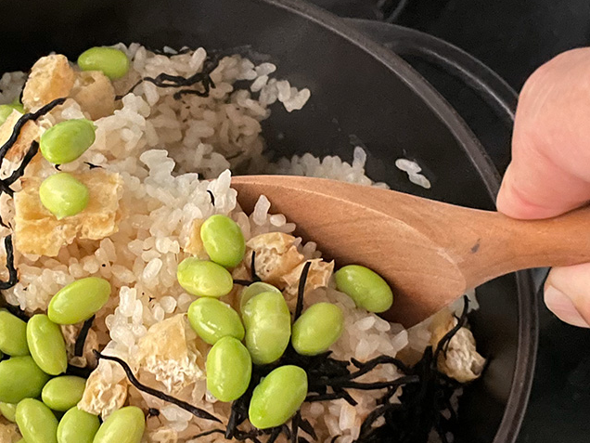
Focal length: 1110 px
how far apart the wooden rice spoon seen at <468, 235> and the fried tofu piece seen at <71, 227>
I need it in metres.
0.109
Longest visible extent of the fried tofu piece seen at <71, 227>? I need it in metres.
0.034
